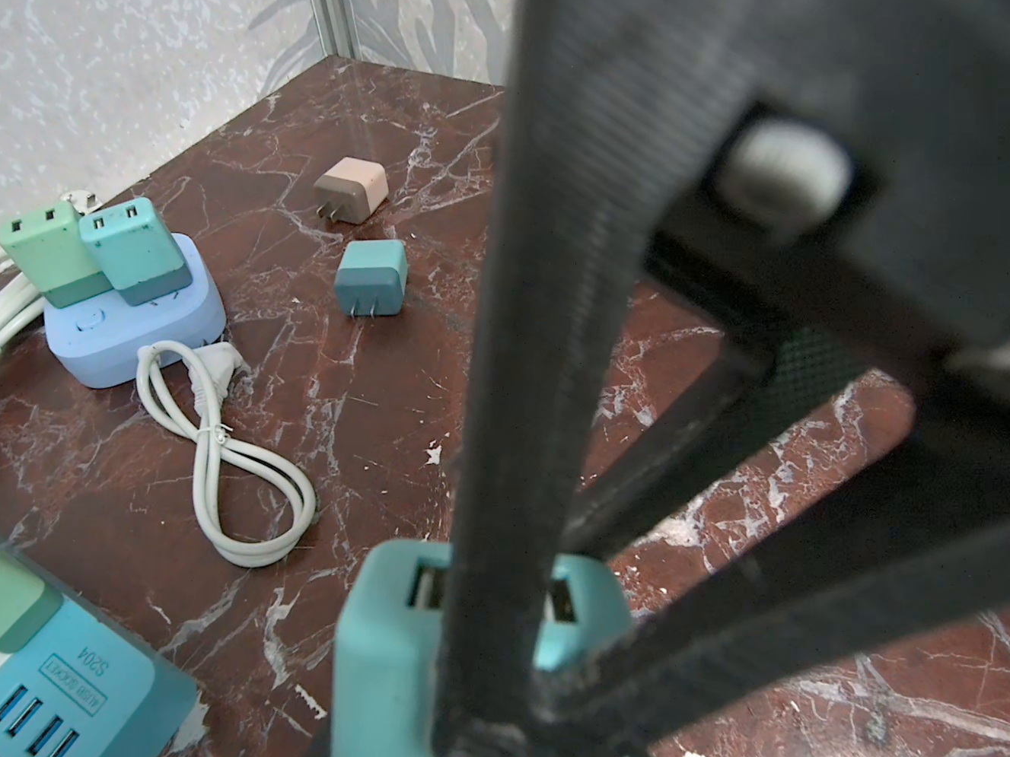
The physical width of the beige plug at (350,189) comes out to 2.1in.
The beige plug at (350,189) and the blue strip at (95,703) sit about 13.5in from each other.
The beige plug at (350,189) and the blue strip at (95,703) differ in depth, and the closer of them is the blue strip.
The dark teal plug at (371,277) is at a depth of 13.0in.
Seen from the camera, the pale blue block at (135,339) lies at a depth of 12.1in.
